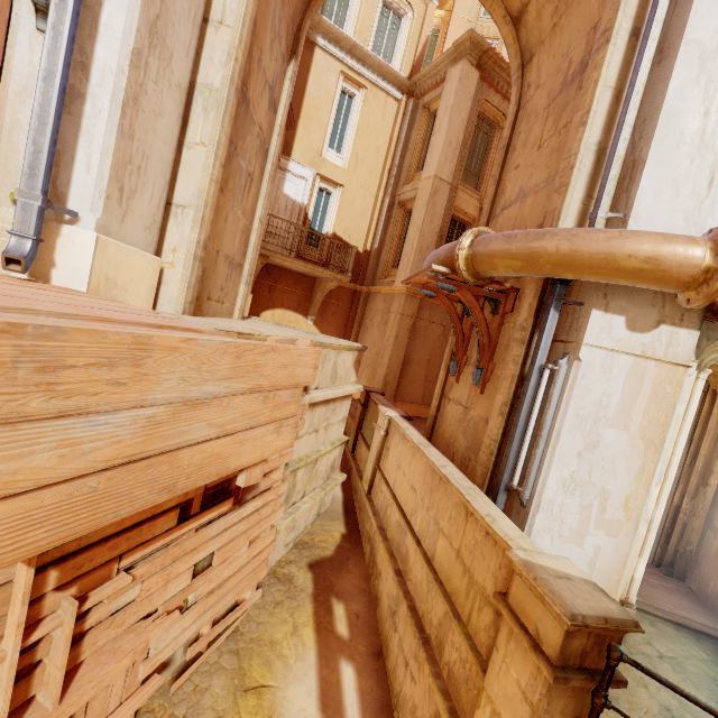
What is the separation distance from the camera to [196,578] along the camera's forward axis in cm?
404

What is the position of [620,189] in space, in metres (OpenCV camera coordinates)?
(2.99, -1.94, 4.09)

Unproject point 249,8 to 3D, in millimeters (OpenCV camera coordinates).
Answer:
(-1169, -3746, 3836)

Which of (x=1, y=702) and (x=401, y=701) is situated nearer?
(x=1, y=702)

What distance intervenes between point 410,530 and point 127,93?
19.2ft

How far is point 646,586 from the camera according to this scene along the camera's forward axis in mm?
5359

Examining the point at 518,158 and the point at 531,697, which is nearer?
the point at 531,697

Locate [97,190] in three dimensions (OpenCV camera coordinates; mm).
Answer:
(-2035, -1312, 2789)

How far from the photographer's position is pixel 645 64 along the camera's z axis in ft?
12.8

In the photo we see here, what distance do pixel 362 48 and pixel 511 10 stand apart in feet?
29.9

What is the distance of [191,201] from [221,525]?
12.1ft

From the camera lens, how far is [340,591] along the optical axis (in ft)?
20.4

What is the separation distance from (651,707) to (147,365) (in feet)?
16.7

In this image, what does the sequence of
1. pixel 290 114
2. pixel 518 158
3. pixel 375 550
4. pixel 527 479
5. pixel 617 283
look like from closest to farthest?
pixel 617 283
pixel 527 479
pixel 518 158
pixel 375 550
pixel 290 114

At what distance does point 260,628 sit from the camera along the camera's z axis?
5.21m

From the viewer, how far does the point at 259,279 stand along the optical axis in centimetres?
1345

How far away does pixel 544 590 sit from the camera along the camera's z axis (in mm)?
2639

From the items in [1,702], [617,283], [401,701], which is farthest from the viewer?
[401,701]

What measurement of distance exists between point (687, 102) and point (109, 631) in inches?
294

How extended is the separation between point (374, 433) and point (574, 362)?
5425 mm

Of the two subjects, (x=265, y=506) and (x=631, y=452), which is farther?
(x=265, y=506)

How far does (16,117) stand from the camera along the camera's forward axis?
253 centimetres

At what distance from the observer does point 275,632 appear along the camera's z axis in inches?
205
